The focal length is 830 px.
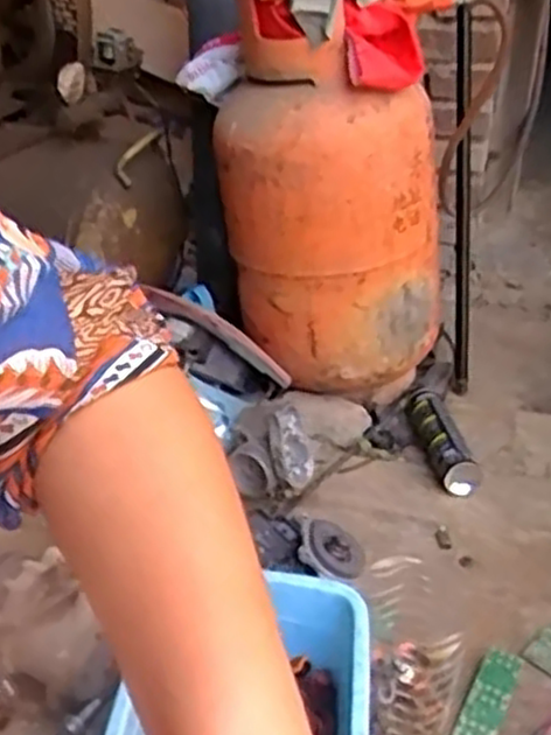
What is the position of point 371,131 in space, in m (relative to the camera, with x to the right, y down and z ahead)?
(0.121, -0.299, 1.042)

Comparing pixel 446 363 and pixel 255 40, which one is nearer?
pixel 255 40

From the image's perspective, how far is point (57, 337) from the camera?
304 millimetres

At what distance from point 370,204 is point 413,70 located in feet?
0.581

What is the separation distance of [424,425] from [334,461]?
14.3 cm

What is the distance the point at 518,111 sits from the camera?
1.545 metres

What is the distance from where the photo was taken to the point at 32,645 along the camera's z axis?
2.677 feet

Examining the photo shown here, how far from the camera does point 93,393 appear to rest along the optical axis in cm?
30.9

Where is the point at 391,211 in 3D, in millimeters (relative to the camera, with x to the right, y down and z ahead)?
(156, -211, 1122)

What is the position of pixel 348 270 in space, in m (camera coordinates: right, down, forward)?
(0.100, -0.136, 1.150)

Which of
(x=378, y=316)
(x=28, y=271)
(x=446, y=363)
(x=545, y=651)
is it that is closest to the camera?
(x=28, y=271)

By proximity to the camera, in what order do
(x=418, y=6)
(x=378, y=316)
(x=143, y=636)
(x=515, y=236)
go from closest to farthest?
(x=143, y=636) < (x=418, y=6) < (x=378, y=316) < (x=515, y=236)

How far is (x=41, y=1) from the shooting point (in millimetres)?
1272

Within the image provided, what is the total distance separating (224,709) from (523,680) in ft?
2.395

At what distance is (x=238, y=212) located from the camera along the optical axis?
1173mm

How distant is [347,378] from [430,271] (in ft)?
0.642

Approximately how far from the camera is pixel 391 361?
1.222m

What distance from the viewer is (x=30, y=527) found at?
1.026 meters

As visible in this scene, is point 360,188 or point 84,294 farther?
point 360,188

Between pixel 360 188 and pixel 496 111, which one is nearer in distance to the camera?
pixel 360 188

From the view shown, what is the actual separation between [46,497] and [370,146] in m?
0.832

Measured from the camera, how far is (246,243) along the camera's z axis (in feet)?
3.920

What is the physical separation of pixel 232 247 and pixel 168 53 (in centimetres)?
50.4
